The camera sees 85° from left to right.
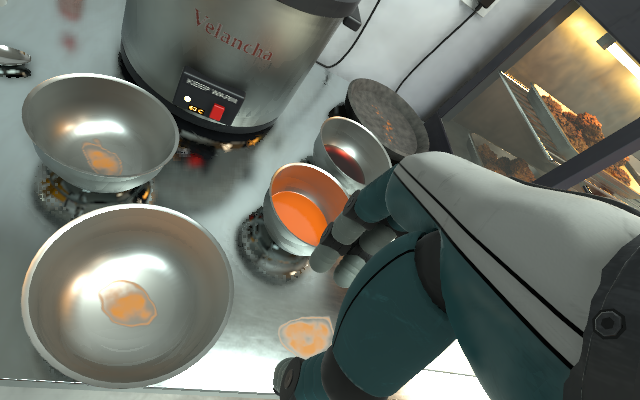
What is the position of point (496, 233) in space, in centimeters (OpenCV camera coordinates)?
(3.5, 0.7, 6.9)

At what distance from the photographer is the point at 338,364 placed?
10.2cm

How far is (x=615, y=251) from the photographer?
0.056 meters

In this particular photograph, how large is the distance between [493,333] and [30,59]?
2.221 feet

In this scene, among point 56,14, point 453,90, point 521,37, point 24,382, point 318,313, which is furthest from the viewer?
point 453,90

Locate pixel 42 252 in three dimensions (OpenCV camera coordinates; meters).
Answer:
(-0.265, 0.050, 0.336)

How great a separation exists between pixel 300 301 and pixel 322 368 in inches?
17.87

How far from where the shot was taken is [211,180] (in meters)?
0.583

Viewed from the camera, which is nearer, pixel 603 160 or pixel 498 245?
pixel 498 245

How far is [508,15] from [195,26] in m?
0.839

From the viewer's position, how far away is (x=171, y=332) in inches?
16.79

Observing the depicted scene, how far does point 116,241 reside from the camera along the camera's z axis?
429mm

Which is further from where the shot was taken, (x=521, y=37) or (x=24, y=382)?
(x=521, y=37)

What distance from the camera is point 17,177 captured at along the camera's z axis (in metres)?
0.432

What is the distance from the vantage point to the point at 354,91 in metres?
0.945

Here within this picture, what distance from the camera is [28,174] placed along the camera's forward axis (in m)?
0.440

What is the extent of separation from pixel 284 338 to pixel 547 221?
0.489m

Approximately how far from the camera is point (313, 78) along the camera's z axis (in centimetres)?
93.3

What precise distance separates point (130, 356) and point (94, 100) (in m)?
0.350

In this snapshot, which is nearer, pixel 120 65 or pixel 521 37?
pixel 120 65

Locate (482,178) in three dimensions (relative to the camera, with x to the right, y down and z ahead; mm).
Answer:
(43, -6, 93)

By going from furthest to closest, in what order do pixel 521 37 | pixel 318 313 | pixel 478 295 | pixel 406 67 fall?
pixel 406 67 > pixel 521 37 > pixel 318 313 > pixel 478 295

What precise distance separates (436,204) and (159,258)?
0.444 m
